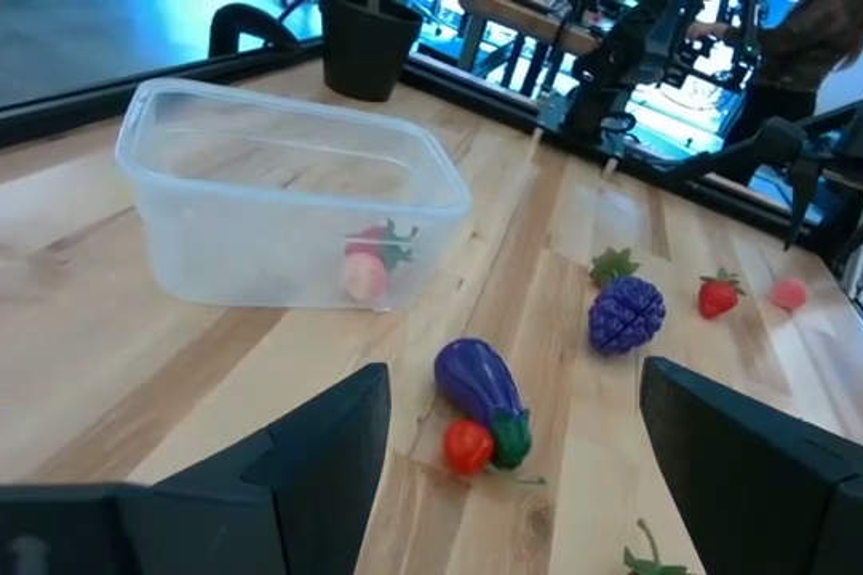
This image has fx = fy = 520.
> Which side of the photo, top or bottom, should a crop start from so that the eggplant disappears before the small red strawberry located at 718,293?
bottom
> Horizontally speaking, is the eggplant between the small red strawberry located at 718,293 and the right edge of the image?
no
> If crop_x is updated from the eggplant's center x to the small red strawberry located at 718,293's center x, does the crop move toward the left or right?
right
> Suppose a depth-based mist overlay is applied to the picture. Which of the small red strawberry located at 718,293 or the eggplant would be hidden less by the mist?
the eggplant
